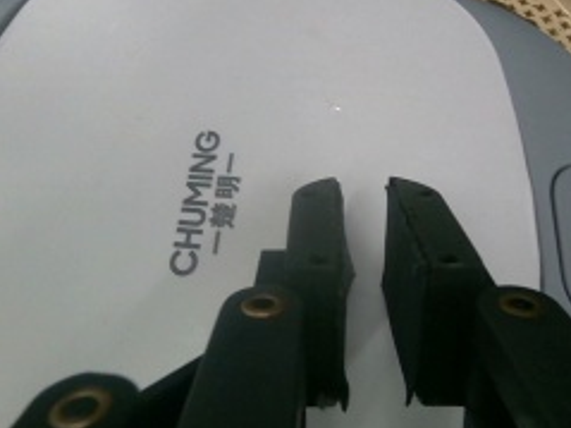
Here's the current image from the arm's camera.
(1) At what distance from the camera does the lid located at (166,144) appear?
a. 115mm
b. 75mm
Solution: a
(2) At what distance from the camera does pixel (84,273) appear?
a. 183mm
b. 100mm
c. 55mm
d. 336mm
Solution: b
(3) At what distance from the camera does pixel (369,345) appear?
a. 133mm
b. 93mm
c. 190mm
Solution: b
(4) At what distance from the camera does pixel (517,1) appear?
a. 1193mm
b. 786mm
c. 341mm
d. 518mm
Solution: c
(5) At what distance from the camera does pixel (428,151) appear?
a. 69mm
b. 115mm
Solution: b
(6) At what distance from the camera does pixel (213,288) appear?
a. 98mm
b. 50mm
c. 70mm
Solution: a
